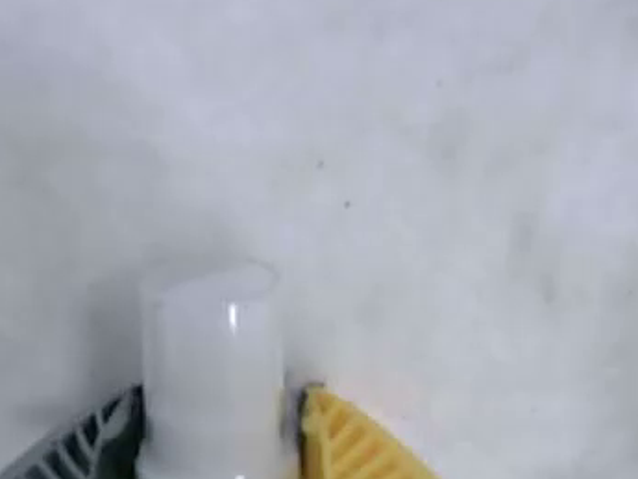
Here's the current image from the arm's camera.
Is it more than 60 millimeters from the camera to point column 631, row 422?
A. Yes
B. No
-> A
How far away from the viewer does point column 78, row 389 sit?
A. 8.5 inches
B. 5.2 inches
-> B
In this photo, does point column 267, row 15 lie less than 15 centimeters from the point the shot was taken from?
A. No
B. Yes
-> B
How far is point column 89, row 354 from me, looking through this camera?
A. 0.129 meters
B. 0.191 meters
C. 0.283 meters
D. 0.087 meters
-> A
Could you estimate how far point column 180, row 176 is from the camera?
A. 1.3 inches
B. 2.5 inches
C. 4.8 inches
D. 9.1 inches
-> C
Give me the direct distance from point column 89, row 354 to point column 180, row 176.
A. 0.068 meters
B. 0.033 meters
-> B
